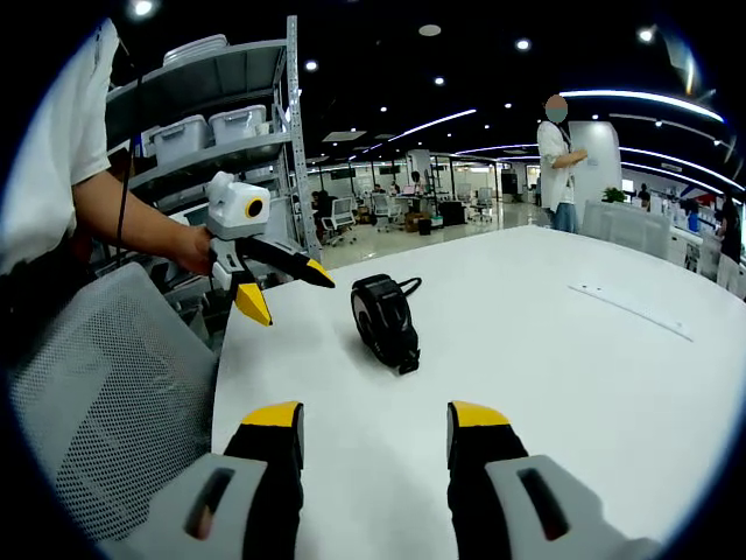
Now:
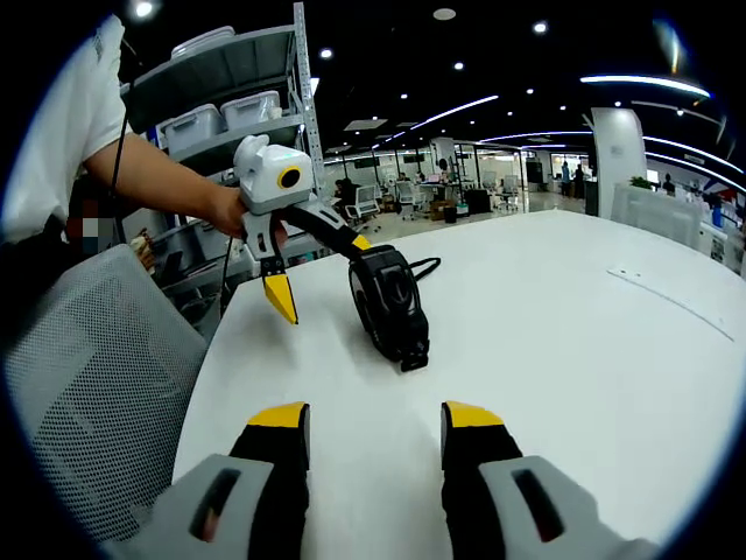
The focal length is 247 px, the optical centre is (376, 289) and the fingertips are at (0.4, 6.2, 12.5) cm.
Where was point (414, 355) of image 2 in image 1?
[408, 361]
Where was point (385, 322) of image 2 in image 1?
[383, 336]
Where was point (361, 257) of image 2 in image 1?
[365, 286]
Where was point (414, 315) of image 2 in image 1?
[406, 330]
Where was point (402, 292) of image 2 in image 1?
[399, 313]
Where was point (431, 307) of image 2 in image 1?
[418, 322]
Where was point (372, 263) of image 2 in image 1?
[374, 290]
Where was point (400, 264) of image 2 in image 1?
[396, 291]
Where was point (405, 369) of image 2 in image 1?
[402, 372]
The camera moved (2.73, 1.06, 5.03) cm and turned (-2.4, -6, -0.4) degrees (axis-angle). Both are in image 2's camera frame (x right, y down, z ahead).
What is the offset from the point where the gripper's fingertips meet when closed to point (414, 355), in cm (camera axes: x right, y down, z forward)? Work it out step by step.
In image 1: (408, 361)
Lens distortion: small
With the camera's turn undone = (408, 361) rotated by (2.4, 6, 0.4) degrees = (434, 351)
Parallax in x = 434 - 414 = 20 px
Pixels from centre = 434 - 376 = 58 px
Depth = (focal length * move right - pixels from centre * move ahead) / parallax = (247 * 2.73 - 58 * 5.03) / 20 = (674.31 - 291.74) / 20 = 382.57 / 20 = 19.1 cm
Right of the camera ≈ 3.1 cm
Down from the camera ≈ 5.3 cm
Offset = (right, down, depth) - fingertips = (3.1, 5.3, 19.1) - (0.4, 6.2, 12.5) = (2.7, -0.9, 6.6) cm
Is that point where the fingertips would close? no
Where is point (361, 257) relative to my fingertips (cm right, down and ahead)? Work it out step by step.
In image 1: (365, 286)
Lens distortion: small
With the camera's turn undone = (365, 286) rotated by (2.4, 6, 0.4) degrees = (391, 276)
Parallax in x = 391 - 361 = 30 px
Pixels from centre = 391 - 376 = 15 px
Depth = (focal length * move right - pixels from centre * move ahead) / parallax = (247 * 2.73 - 15 * 5.03) / 30 = (674.31 - 75.45) / 30 = 598.86 / 30 = 20.0 cm
Right of the camera = (x - centre x) * depth / focal length = (361 - 376) * 20.0 / 247 = -1.2 cm
Down from the camera = (y - centre y) * depth / focal length = (257 - 289) * 20.0 / 247 = -2.6 cm
Offset = (right, down, depth) - fingertips = (-1.2, -2.6, 20.0) - (0.4, 6.2, 12.5) = (-1.6, -8.8, 7.5) cm
Is that point where the fingertips would close? no
